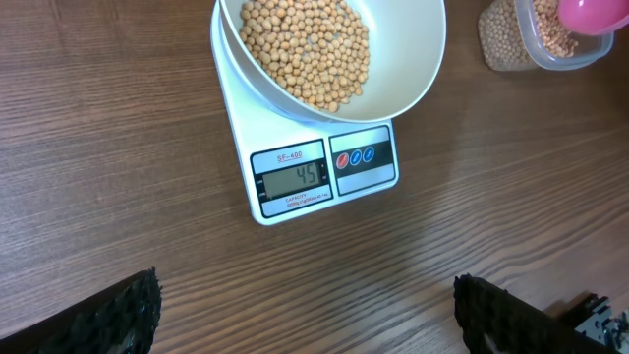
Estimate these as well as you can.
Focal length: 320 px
* **Euclidean distance to the bowl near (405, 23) from fingertips (cm):** 24.2
* **gripper advance to level with the scale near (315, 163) (cm):** 18.4
